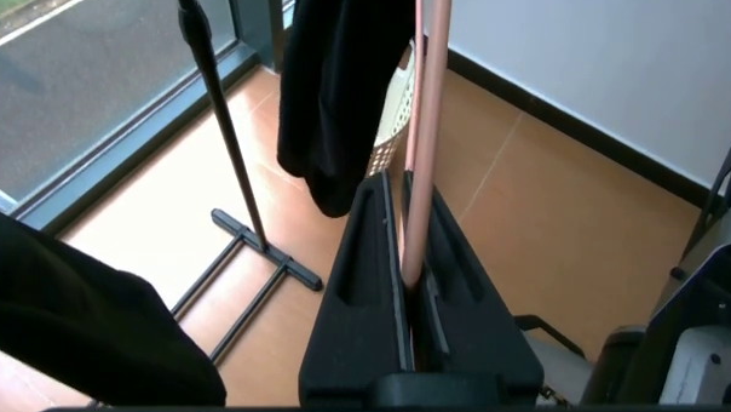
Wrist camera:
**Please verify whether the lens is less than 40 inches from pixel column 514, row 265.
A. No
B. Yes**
A

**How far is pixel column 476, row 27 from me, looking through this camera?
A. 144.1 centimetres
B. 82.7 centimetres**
A

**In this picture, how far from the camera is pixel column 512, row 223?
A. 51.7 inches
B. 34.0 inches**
A

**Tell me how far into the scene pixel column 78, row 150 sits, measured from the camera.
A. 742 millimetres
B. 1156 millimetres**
B

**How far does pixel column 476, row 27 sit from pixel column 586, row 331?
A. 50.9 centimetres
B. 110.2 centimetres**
B

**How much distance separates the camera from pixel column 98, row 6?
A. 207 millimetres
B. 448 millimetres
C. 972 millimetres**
C

